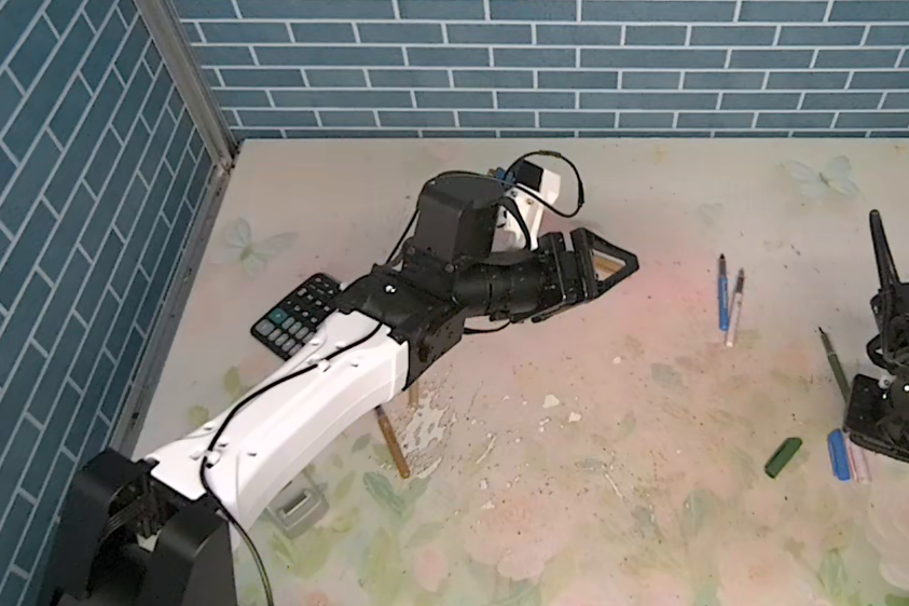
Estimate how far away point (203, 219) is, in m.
1.209
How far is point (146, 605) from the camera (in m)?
0.421
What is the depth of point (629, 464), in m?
0.911
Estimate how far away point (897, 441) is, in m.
0.799
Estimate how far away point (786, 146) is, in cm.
126.9
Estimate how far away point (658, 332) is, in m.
1.028
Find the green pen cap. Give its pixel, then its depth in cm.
(782, 456), 91.3 cm
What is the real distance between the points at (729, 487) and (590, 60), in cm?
60.7
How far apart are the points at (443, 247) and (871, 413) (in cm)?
49.1
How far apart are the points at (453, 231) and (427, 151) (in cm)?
63.7
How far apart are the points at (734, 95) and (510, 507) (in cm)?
67.3
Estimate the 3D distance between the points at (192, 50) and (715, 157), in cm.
77.9
